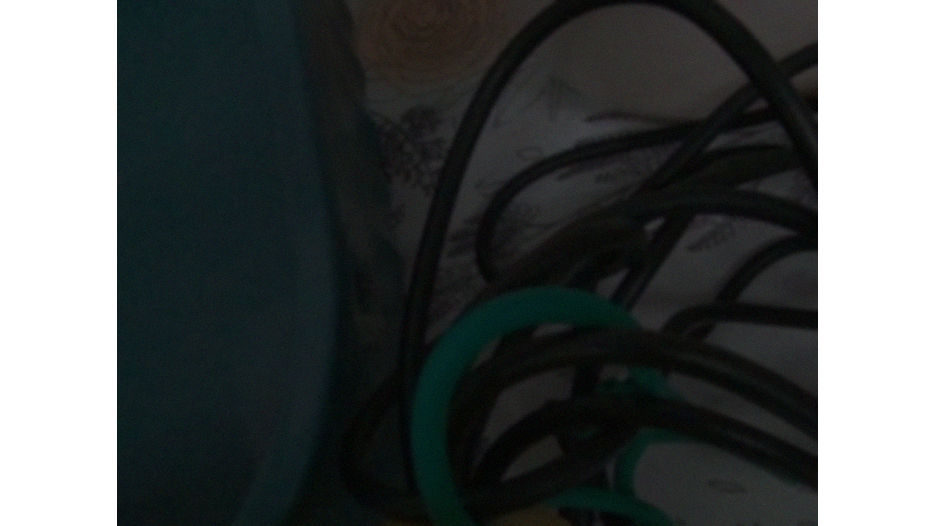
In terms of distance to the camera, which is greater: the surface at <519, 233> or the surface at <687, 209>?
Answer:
The surface at <519, 233>
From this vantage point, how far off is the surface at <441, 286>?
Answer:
6.1 inches
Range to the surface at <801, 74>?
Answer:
5.0 inches
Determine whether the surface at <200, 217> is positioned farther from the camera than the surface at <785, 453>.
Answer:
Yes
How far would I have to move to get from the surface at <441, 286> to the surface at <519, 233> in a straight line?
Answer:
0.8 inches
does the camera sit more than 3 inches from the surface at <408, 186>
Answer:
Yes
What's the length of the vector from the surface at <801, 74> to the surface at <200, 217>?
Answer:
5.1 inches
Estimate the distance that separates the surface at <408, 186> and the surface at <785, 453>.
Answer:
4.0 inches
